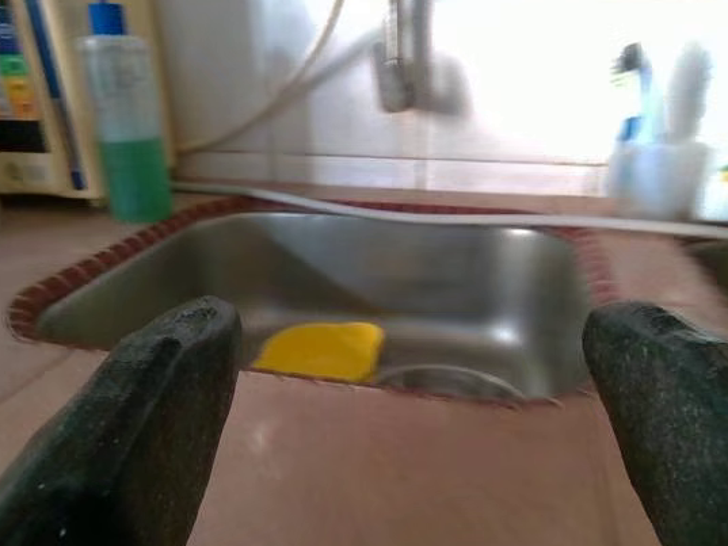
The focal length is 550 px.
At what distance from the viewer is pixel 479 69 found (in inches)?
22.60

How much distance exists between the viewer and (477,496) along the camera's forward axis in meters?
0.20

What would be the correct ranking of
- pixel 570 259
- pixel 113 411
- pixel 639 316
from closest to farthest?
pixel 113 411 → pixel 639 316 → pixel 570 259

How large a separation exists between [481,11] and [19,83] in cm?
45.4

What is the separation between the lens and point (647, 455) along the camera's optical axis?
8.0cm

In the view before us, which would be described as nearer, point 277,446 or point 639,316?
point 639,316

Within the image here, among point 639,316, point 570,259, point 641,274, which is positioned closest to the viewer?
point 639,316

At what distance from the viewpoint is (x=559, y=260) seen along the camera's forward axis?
494 millimetres

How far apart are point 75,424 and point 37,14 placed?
55.1cm

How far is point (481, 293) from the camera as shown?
1.859ft

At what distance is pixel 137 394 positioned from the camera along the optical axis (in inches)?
2.61

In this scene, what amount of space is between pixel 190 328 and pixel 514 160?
0.56 metres

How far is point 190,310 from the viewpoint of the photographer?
92 millimetres

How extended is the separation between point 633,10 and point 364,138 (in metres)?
0.30

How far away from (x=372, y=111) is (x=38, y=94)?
0.33 metres

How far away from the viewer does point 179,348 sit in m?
0.08

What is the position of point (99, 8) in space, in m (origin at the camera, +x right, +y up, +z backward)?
(-0.232, 0.232, -0.479)

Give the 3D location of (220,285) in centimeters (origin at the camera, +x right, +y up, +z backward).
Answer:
(-15.7, -1.4, -59.5)

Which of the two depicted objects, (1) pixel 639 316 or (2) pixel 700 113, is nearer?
(1) pixel 639 316

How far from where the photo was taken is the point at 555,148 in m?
0.58

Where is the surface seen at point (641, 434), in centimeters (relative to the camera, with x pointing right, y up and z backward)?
(4.2, -2.5, -8.2)

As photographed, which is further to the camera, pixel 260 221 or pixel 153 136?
pixel 260 221

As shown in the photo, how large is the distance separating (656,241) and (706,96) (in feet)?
0.52
